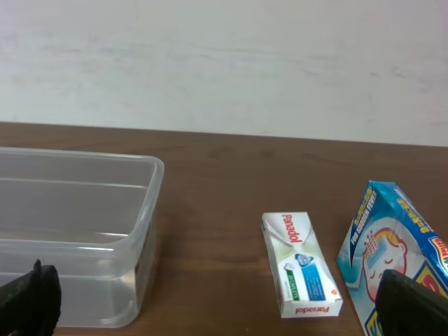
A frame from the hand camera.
[request] Direction check: does moving the container at 8,207 to the white Panadol box at 310,296 mean going left or right in the image?
[reply] right
[request] Given the container at 8,207, is the white Panadol box at 310,296 down or up from it in the picture?
[reply] down
